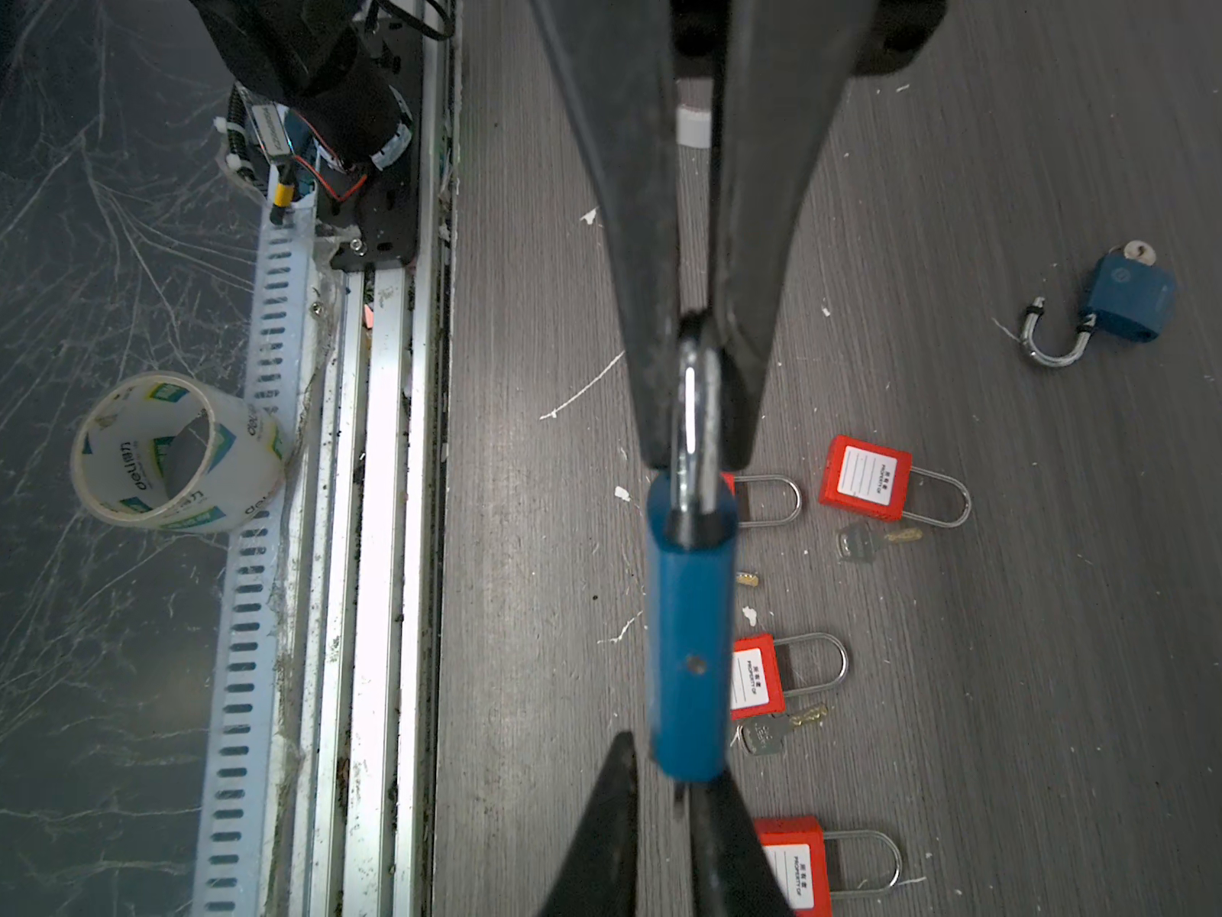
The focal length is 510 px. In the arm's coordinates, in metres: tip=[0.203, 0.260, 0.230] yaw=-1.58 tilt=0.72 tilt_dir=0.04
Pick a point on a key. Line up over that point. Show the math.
Key: pixel (763, 733)
Going straight down, the gripper lands at: (664, 755)
Offset right in the image ≈ 0.046 m
Offset up in the image ≈ -0.044 m (measured parallel to the ground, though from here the point appears above the landing spot)
Image right, in the arm's axes = (cos(yaw), sin(yaw)) = (cos(-1.58), sin(-1.58)) = (-0.009, -1.000)
Image up, in the arm's axes = (-sin(yaw), cos(yaw)) = (1.000, -0.009)
Move = offset right × image right + offset up × image up = 0.046 × (-0.009, -1.000) + (-0.044) × (1.000, -0.009) = (-0.044, -0.046) m
Target = tip + move = (0.203, 0.260) + (-0.044, -0.046) = (0.159, 0.214) m
Length of the move = √((-0.044)² + (-0.046)²) = 0.064 m
Lined up before moving (within 0.02 m)? 0.064 ≥ 0.02, so no
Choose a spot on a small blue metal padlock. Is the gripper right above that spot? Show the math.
Small blue metal padlock: pixel (1129, 300)
Going straight down, the gripper lands at: (664, 755)
Offset right in the image ≈ 0.283 m
Offset up in the image ≈ 0.195 m
Image right, in the arm's axes = (cos(yaw), sin(yaw)) = (cos(-1.58), sin(-1.58)) = (-0.009, -1.000)
Image up, in the arm's axes = (-sin(yaw), cos(yaw)) = (1.000, -0.009)
Move = offset right × image right + offset up × image up = 0.283 × (-0.009, -1.000) + 0.195 × (1.000, -0.009) = (0.192, -0.285) m
Target = tip + move = (0.203, 0.260) + (0.192, -0.285) = (0.395, -0.025) m
Length of the move = √(0.192² + (-0.285)²) = 0.344 m
Lined up (within 0.02 m)? 0.344 ≥ 0.02, so no
